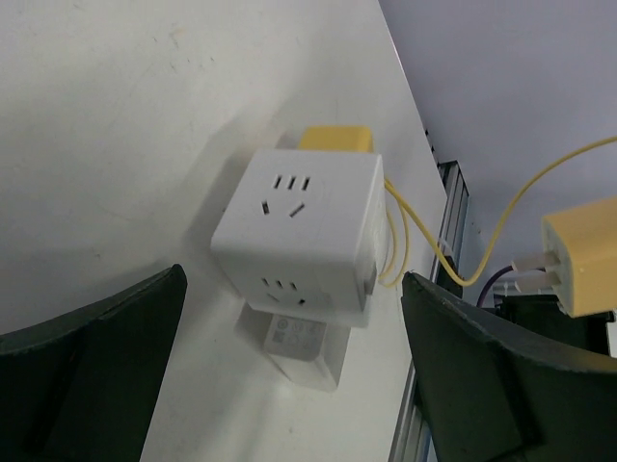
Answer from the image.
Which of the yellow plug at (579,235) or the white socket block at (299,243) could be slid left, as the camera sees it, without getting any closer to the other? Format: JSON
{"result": "the white socket block"}
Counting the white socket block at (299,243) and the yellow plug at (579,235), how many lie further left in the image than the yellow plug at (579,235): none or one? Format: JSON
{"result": "one"}
